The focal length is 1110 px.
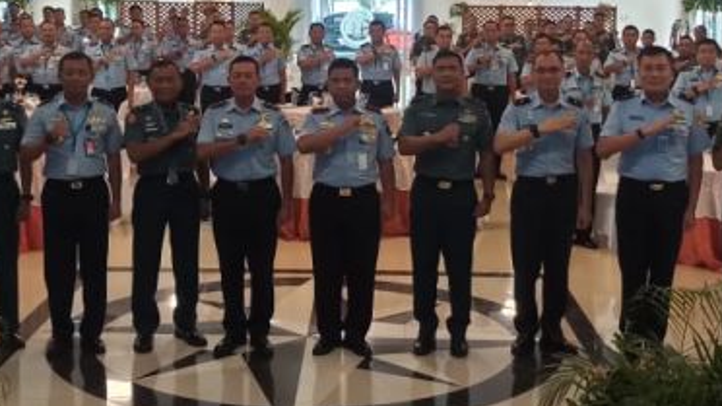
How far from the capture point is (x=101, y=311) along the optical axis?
5679mm

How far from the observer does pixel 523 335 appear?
571cm

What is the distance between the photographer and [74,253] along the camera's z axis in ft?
18.2

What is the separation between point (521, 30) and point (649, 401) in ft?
67.0

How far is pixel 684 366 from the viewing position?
12.6 ft

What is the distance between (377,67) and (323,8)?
12.7 meters

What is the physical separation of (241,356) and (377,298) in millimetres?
1495

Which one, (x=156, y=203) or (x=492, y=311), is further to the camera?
(x=492, y=311)

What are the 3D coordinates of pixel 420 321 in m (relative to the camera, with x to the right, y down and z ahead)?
(0.30, 0.60, 5.67)

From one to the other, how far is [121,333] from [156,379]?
82 cm

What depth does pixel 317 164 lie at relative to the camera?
5.48 meters

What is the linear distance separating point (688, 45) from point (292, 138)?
19.7 ft

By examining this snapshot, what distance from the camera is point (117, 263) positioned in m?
7.72

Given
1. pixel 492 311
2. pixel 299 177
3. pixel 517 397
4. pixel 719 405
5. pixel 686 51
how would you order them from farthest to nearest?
pixel 686 51
pixel 299 177
pixel 492 311
pixel 517 397
pixel 719 405

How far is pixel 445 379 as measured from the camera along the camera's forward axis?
5337 mm

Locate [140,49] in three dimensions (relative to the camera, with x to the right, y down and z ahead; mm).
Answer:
(-2523, -1758, 12601)

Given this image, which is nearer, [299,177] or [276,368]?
[276,368]

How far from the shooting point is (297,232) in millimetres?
8460

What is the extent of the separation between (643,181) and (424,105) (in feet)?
3.66

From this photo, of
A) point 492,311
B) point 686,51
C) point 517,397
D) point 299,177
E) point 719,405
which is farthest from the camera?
point 686,51

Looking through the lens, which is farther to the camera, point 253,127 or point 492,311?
point 492,311

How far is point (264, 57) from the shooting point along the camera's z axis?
1088cm

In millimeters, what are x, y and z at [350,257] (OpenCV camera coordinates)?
(-52, 263, 5457)
